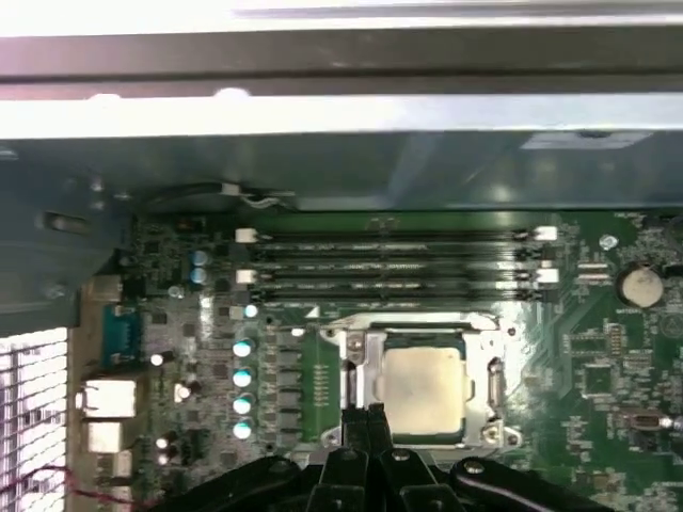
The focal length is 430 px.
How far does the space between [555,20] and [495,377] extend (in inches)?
7.00

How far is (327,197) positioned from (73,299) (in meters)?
0.12

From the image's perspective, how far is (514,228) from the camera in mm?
219

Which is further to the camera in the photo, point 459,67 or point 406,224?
point 406,224

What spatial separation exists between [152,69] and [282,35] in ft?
0.08

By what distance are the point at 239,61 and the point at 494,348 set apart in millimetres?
187

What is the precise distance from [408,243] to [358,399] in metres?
0.08

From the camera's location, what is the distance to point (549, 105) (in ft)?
0.24

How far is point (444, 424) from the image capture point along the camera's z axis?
21.0cm

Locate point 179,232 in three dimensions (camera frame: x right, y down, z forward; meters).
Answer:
(-0.085, -0.015, 0.225)

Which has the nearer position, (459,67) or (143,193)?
(459,67)

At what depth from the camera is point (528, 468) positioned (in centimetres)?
21.6

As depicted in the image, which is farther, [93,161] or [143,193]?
[143,193]

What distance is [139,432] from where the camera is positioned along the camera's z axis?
0.21 metres

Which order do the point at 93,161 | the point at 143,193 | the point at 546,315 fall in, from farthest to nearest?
1. the point at 546,315
2. the point at 143,193
3. the point at 93,161

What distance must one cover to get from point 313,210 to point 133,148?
4.23 inches

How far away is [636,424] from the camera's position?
0.20 m

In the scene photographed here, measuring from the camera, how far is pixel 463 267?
21.9 cm

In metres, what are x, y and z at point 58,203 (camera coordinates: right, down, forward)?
(-0.095, -0.019, 0.141)

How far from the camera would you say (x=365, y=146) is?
126 mm

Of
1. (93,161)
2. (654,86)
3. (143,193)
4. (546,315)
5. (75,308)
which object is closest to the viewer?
(654,86)

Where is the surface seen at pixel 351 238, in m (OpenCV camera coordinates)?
(0.006, -0.012, 0.222)

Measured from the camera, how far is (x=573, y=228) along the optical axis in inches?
8.70
